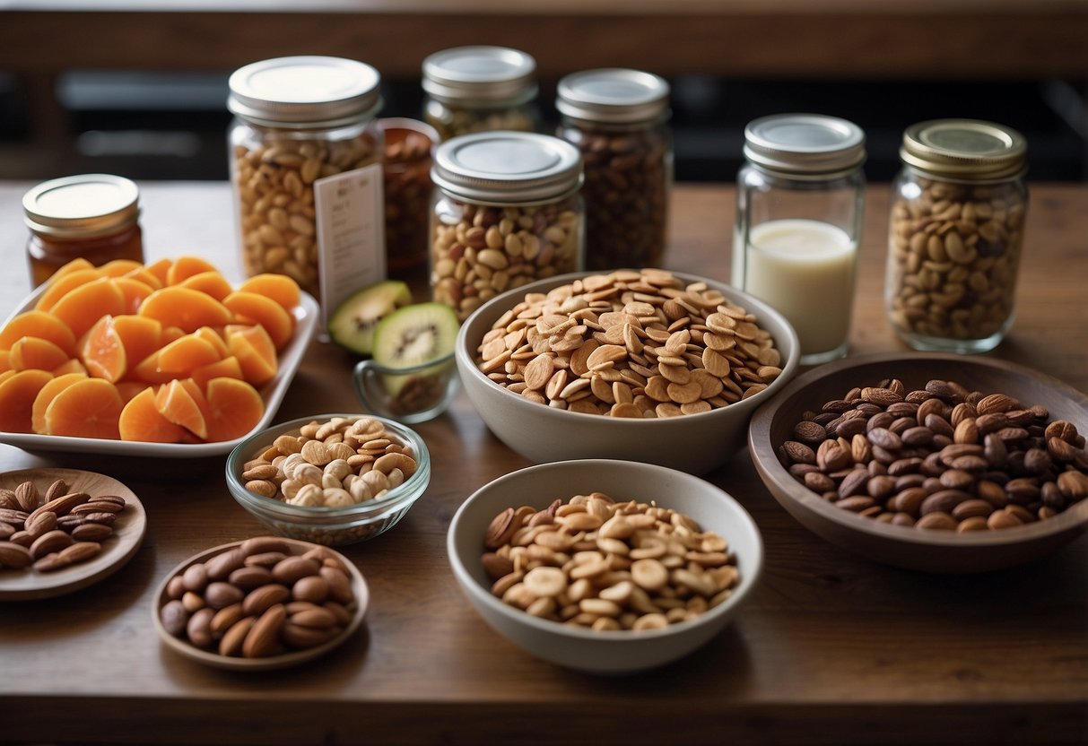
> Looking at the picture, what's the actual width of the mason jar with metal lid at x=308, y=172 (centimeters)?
10 cm.
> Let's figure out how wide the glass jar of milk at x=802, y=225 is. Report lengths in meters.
0.08 m.
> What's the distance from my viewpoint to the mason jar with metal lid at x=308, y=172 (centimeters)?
113 cm.
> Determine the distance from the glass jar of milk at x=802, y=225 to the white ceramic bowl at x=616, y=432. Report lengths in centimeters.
27 cm.
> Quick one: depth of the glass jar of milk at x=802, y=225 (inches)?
45 in.
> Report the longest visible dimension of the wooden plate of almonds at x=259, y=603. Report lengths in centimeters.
11 cm.
